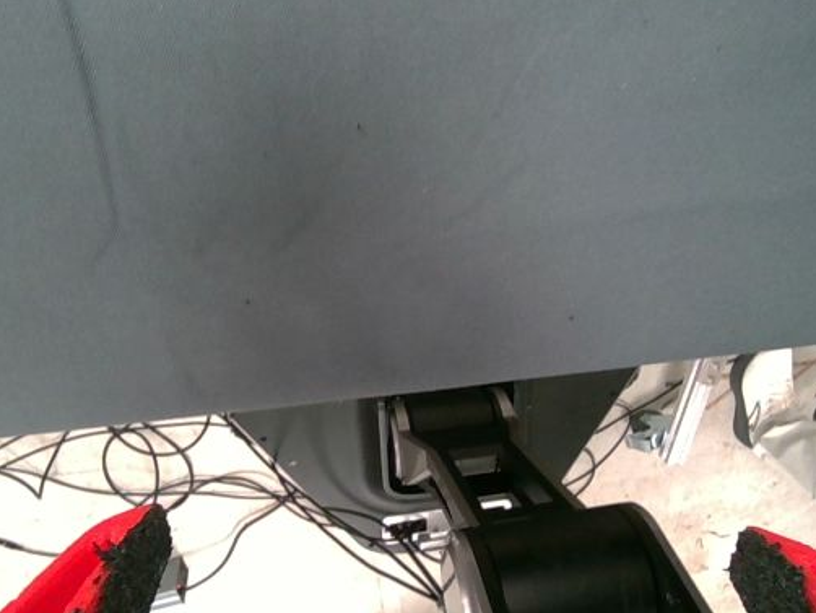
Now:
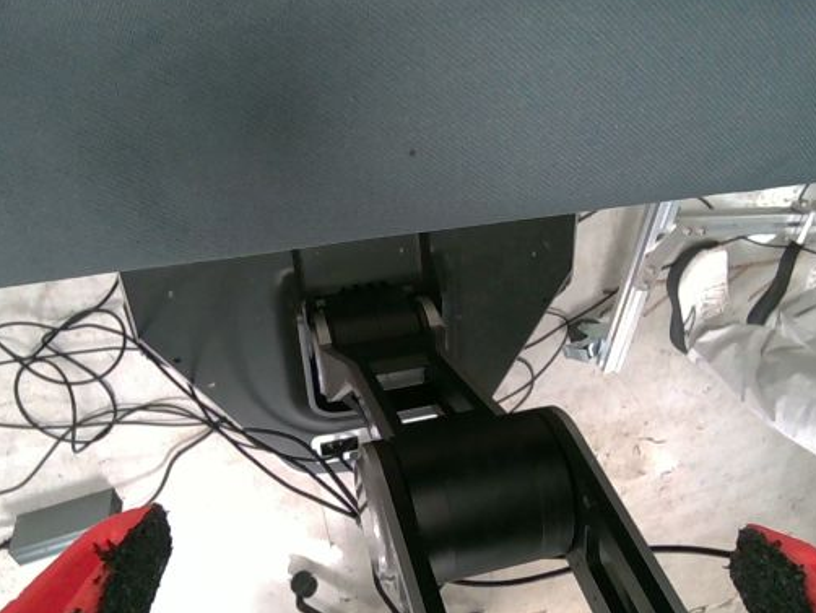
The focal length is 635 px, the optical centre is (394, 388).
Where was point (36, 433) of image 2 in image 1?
[117, 499]
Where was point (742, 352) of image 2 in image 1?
[811, 449]
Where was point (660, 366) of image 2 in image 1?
[724, 459]
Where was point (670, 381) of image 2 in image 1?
[734, 474]
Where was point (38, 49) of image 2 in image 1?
[320, 253]
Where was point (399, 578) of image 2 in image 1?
out of view
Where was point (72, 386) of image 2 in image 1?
[157, 457]
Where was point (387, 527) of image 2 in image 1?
[479, 612]
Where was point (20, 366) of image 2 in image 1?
[111, 436]
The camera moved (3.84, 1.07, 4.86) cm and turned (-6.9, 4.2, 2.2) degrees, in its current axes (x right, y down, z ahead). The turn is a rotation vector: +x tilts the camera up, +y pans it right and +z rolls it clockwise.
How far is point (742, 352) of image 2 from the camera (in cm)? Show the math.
Same point in image 1: (811, 449)
Lens distortion: small
Without the rotation = (811, 449) rotated by (6.9, -4.2, -2.2) degrees = (747, 357)
Shift in x = 747 − 742 = 5 px, too small to triangulate
Depth ≈ 121.8 cm
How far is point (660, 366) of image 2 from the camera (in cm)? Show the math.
Same point in image 1: (724, 459)
Lens distortion: small
Without the rotation = (724, 459) rotated by (6.9, -4.2, -2.2) degrees = (666, 370)
Shift in x = 666 − 660 = 6 px, too small to triangulate
Depth ≈ 153.2 cm
